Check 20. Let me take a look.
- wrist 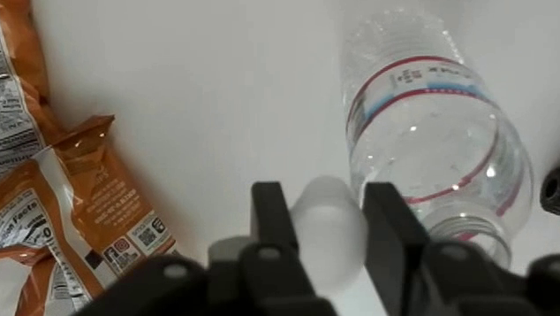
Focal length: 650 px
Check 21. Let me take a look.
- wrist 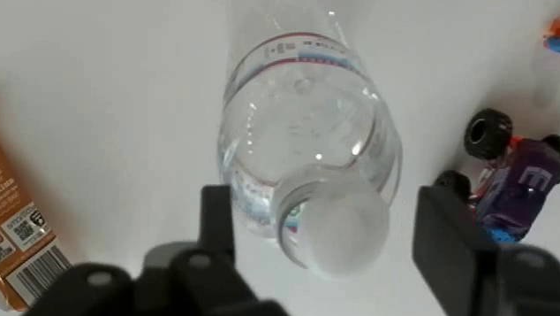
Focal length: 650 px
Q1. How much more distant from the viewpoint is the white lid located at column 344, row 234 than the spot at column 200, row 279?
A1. 46 millimeters

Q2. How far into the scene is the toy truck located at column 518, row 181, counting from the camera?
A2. 341 millimeters

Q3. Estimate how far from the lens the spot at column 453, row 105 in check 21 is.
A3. 369 millimeters

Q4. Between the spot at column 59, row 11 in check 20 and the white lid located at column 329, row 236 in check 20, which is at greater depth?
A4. The spot at column 59, row 11 in check 20

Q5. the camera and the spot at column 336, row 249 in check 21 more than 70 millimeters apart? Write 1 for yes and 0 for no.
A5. 1

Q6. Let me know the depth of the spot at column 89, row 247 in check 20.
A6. 377 millimeters

